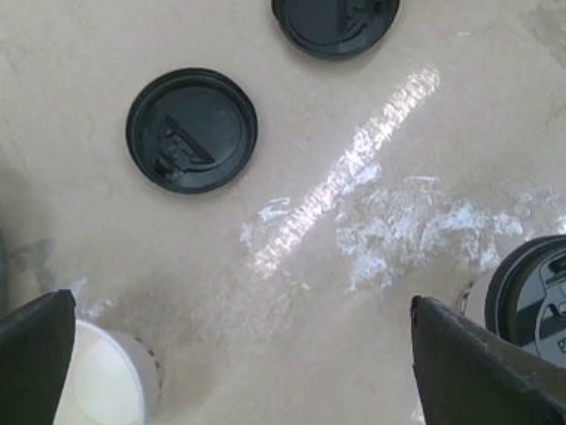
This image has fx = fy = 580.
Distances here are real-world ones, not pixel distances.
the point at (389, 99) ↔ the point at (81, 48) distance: 23.4 centimeters
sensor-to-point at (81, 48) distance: 43.4 centimeters
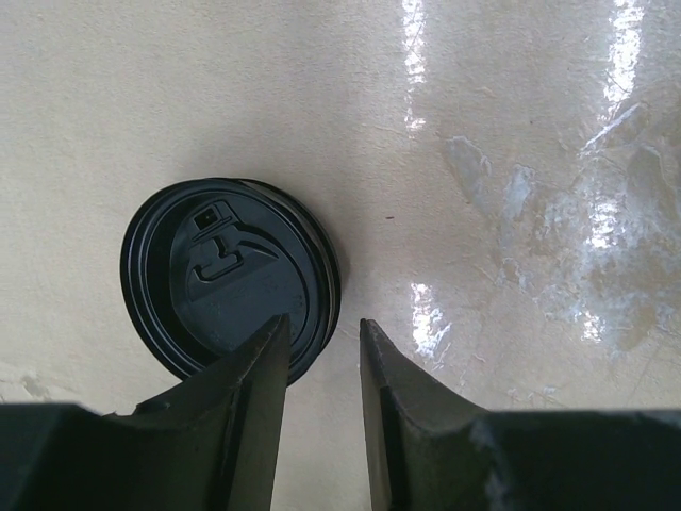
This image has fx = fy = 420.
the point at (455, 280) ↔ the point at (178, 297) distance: 12.3 centimeters
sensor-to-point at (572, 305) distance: 17.1 centimeters
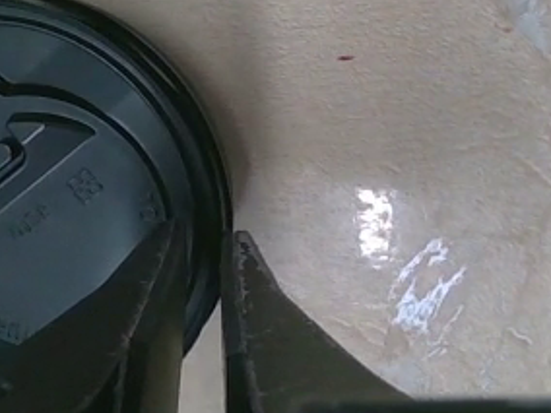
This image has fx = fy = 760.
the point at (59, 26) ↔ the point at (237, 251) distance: 5.8 centimeters
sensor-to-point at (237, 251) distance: 12.7 centimeters
